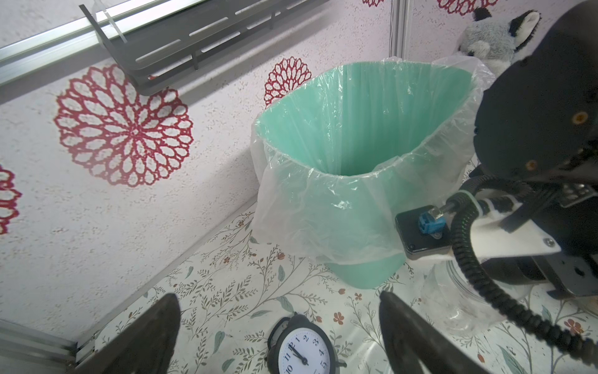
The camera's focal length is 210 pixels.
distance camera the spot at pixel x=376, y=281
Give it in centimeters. Roughly 33.1 cm from the viewpoint.
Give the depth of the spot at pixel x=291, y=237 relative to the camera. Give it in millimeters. 226 mm or so.
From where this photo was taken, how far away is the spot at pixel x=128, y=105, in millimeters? It's 353 mm away.
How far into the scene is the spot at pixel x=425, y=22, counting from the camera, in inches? That's 25.6 in.
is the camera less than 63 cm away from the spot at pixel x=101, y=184 Yes
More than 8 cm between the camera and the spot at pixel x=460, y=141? Yes
